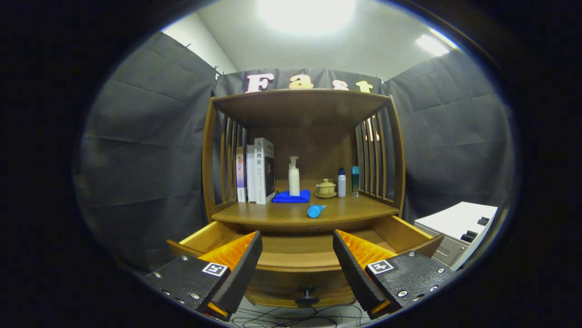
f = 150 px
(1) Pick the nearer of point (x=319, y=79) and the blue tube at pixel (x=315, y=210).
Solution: The blue tube at pixel (x=315, y=210).
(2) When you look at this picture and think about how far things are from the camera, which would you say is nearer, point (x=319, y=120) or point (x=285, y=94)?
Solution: Point (x=285, y=94).
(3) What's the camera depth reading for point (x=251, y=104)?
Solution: 413 mm.
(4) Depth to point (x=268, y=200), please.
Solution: 541 mm.
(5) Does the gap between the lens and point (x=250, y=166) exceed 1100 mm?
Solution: No.
